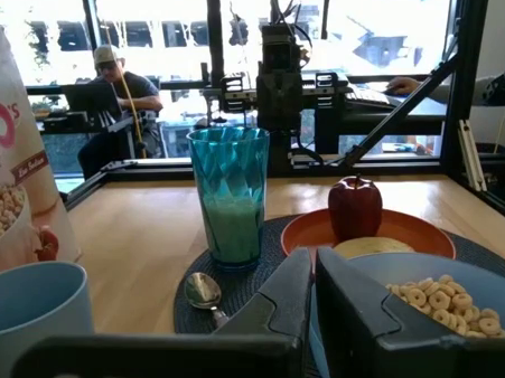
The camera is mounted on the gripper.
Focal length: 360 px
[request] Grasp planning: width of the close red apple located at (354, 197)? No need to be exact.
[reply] My estimate is 0.06 m.
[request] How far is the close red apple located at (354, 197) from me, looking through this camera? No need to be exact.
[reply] Looks like 0.44 m.
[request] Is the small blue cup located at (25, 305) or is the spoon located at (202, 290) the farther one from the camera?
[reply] The spoon is further.
